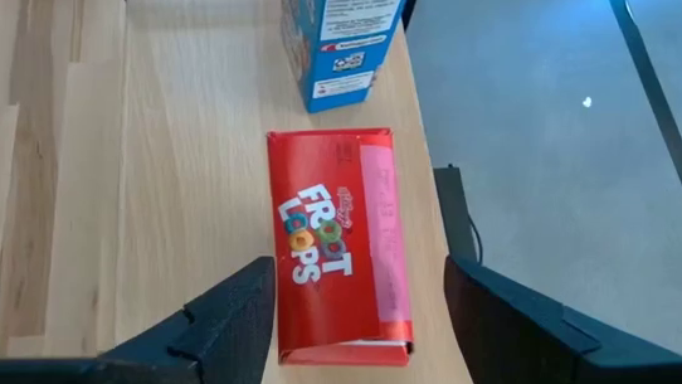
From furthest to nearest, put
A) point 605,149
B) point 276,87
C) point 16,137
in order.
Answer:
1. point 605,149
2. point 16,137
3. point 276,87

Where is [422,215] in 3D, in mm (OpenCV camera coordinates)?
(50, 15, 254)

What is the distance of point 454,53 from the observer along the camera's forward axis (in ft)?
5.000

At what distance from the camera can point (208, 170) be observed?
9.85 inches

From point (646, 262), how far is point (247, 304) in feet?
5.288

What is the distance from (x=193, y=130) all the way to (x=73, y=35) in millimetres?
297

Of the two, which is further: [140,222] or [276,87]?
[276,87]

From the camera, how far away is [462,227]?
0.789m

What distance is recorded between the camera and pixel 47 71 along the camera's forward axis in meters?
0.419

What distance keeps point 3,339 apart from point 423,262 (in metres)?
0.361

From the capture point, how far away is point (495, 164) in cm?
138.9

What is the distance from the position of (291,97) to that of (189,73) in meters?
0.070

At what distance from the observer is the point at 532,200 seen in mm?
1359

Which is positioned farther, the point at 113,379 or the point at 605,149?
the point at 605,149

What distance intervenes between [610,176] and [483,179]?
453mm

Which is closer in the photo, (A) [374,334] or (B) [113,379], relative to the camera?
(B) [113,379]

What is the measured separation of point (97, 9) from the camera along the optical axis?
0.450m

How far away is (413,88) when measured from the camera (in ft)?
0.930

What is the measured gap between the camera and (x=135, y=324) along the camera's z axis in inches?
8.55

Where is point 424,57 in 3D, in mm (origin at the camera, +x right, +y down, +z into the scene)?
(303, -489, 1504)

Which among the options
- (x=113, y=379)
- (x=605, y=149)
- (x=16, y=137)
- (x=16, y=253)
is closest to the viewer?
(x=113, y=379)

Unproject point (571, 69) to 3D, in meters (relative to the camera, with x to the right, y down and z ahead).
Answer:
(0.860, -0.455, 1.555)

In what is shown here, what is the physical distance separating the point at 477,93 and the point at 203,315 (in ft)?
5.048
